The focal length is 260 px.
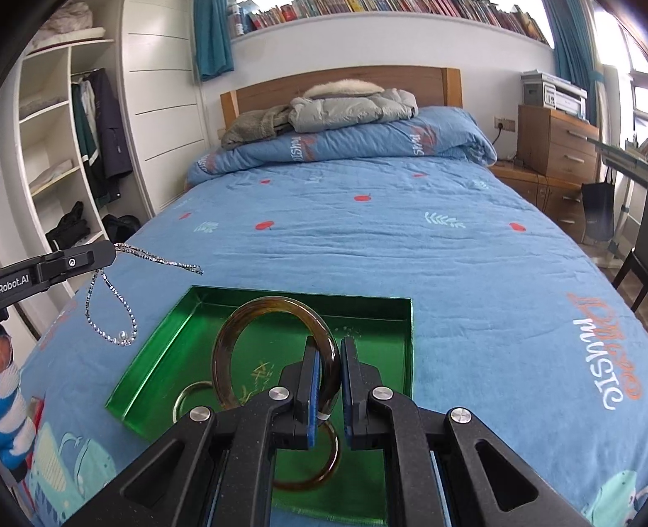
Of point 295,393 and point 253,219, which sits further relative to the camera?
point 253,219

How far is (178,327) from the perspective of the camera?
0.301 metres

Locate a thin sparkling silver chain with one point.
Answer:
[113, 317]

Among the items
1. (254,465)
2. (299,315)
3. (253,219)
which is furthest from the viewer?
(253,219)

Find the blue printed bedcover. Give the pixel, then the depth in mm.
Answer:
(366,242), 442 mm

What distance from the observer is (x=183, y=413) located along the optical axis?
19.9cm

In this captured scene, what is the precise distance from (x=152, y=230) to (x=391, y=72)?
148.7cm

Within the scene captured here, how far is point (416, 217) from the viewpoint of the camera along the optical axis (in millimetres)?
510

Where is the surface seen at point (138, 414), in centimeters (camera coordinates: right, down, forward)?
(-21.3, 16.7, 19.4)

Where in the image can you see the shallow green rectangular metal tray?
(407,346)

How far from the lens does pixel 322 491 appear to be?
137mm

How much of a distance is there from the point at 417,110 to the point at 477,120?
0.629 meters

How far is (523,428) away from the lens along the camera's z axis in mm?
138

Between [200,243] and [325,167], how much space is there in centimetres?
64.0

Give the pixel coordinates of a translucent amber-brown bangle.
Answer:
(241, 325)

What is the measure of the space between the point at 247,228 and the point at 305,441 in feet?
1.781

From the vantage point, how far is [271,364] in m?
0.249

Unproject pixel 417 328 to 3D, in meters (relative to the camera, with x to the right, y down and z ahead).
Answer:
(0.104, 0.072, 0.266)

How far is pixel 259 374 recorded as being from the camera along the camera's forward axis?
0.239 metres

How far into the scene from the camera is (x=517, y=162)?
1.215 metres

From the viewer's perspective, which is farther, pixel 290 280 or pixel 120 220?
pixel 120 220
